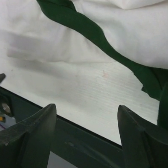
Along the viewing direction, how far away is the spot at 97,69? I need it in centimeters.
Its depth is about 24.3 cm.
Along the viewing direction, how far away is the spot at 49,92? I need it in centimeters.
Its depth is about 33.1 cm.
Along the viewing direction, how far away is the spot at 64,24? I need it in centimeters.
Its depth is about 22.3 cm.
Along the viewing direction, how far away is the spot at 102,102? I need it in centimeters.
Its depth is about 26.6 cm.
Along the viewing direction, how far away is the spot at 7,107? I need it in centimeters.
Its depth is about 45.1 cm.
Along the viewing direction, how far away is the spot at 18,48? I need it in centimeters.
Its depth is about 32.3 cm.
